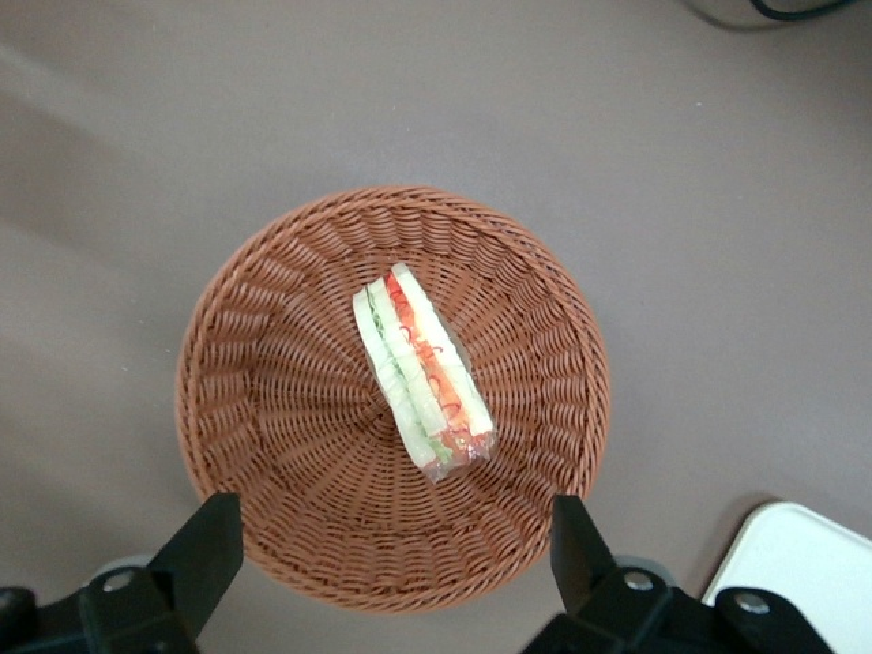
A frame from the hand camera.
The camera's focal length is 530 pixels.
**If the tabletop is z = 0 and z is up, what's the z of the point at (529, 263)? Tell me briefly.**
Its height is 59 mm.

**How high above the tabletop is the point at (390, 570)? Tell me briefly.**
Its height is 37 mm.

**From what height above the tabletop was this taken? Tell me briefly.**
It's 408 mm up.

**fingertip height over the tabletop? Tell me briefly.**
I'd estimate 247 mm.

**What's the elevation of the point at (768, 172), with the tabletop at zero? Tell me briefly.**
Its height is 0 mm.

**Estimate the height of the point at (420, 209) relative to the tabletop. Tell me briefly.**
It's 57 mm up.

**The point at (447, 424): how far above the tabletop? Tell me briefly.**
It's 127 mm up.

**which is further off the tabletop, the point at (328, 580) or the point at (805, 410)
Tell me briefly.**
The point at (328, 580) is higher.

